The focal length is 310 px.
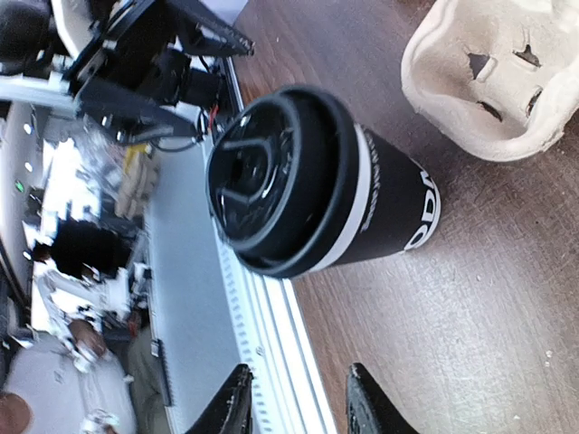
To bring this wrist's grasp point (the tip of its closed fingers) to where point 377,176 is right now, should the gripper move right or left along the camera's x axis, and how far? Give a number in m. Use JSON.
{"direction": "right", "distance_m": 0.033}

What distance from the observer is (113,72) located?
17.3cm

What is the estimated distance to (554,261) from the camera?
0.124 m

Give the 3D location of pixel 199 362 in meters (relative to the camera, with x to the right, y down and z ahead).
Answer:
(-0.155, 0.242, 0.449)

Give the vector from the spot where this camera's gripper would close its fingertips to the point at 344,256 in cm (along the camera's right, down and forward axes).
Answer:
(2.0, -3.7, 3.8)

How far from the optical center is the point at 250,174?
0.433ft

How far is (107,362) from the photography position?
2.799 ft

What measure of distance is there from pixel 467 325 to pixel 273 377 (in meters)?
0.215

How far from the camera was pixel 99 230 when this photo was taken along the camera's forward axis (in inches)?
98.15

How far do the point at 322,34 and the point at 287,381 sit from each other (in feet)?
1.210

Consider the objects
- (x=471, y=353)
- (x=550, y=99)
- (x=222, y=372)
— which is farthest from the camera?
(x=222, y=372)

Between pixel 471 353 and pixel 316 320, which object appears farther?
pixel 316 320

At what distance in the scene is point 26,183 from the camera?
2.796m

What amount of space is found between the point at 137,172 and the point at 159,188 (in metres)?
0.083

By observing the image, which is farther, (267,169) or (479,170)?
(479,170)

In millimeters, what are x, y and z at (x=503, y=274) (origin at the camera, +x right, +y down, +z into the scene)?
(122, 35, 148)

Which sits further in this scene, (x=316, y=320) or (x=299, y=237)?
(x=316, y=320)

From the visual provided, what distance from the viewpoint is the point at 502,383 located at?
0.134 meters

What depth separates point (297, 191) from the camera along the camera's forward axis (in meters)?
0.106

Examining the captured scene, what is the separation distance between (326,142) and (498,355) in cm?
15.8

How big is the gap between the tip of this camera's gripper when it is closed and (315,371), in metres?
0.187

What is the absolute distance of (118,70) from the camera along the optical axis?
17.6 cm

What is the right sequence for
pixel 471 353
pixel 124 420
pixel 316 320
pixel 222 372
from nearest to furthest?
1. pixel 471 353
2. pixel 316 320
3. pixel 222 372
4. pixel 124 420

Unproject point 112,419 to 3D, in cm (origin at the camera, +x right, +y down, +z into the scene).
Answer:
(-57.5, 64.8, 70.5)

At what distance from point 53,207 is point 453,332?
3926 millimetres

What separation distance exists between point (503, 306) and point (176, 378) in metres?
0.602

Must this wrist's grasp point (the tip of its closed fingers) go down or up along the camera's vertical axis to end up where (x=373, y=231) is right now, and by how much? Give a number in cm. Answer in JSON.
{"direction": "up", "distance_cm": 4.7}
